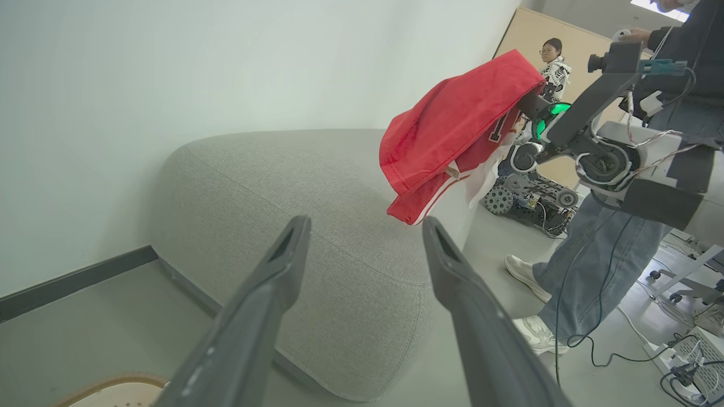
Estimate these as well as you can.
camera to the person at pixel <593, 272> distance pls
Give it in mm. No need to be exact. 762mm
Depth of the point at <519, 70> from the viewer (mm)? No need to be exact. 303mm
nearer the camera? the point at <595, 9> or the point at <268, 170> The point at <268, 170>
depth of the point at <319, 355>
Give it in mm. No need to be exact. 417mm
For the log: distance between the person at pixel <593, 272> and the point at <77, 89> (mm)? No need to be exact. 1173mm
